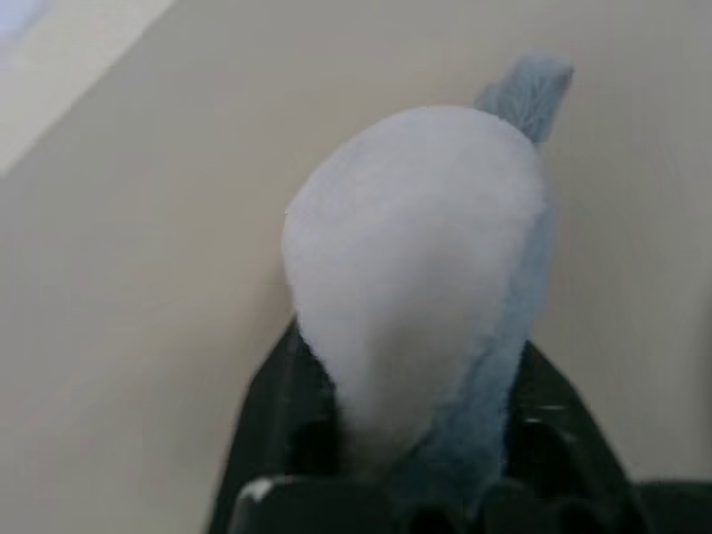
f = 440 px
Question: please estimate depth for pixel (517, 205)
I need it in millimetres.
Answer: 65 millimetres, roughly.

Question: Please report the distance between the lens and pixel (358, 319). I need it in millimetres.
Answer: 65 millimetres or so.

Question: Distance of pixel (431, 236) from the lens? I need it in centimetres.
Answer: Pixel (431, 236) sits about 6.3 centimetres away.

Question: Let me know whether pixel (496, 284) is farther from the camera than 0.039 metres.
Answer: yep

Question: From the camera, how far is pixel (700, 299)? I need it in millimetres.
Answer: Roughly 99 millimetres from the viewpoint.

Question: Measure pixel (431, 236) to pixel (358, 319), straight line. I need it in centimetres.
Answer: Approximately 1.6 centimetres.

